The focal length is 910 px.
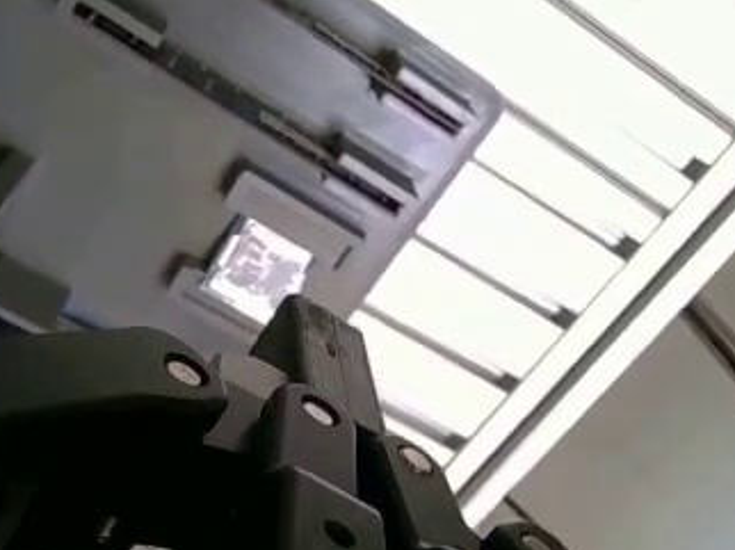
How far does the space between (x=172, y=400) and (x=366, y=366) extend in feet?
0.140

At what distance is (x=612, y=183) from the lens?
15.13 inches

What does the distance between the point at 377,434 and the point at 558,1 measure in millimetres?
268

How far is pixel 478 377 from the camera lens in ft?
1.370

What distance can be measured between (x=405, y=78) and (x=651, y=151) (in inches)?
4.53

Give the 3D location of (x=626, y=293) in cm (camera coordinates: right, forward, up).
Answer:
(11.1, 40.6, -0.9)

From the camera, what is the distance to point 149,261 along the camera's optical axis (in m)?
0.369

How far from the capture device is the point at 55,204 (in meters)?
0.355

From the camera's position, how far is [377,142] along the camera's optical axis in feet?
1.169

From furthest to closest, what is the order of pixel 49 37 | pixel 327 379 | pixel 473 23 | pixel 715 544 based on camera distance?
pixel 715 544 → pixel 473 23 → pixel 49 37 → pixel 327 379

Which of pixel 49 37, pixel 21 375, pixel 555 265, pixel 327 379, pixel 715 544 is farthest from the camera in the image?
pixel 715 544

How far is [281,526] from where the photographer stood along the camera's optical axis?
8.6cm

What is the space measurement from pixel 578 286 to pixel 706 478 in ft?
4.106

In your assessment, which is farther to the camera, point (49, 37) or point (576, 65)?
point (576, 65)

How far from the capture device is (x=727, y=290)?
1334 millimetres

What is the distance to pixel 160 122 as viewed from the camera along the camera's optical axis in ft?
1.132

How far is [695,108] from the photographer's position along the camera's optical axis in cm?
37.4

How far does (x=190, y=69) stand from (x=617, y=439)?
1.259 meters

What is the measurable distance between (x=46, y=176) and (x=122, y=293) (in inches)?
2.23

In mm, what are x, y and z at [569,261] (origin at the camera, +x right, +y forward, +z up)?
(85, 396, 5)

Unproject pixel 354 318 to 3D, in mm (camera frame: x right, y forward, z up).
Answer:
(-6, 397, -19)

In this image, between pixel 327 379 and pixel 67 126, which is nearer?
pixel 327 379

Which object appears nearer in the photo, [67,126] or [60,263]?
[67,126]
